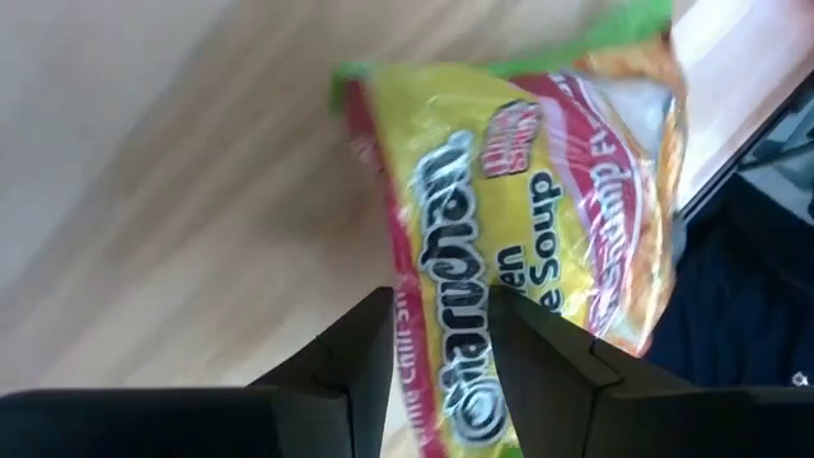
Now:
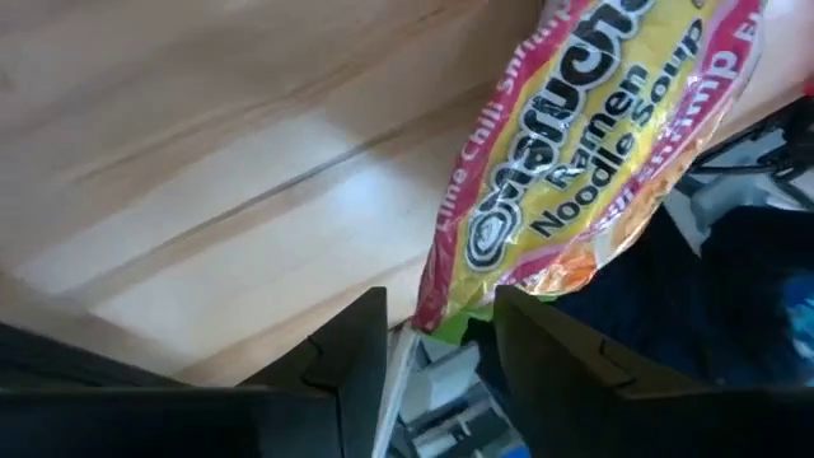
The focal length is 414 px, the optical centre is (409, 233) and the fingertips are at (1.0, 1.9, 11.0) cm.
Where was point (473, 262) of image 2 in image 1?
[473, 440]
